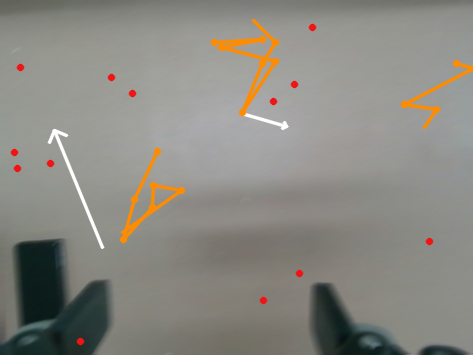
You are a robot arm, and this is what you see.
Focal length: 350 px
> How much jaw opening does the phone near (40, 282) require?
7.5 cm.
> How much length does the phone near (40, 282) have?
12.8 cm.
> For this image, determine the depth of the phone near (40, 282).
54.9 cm.
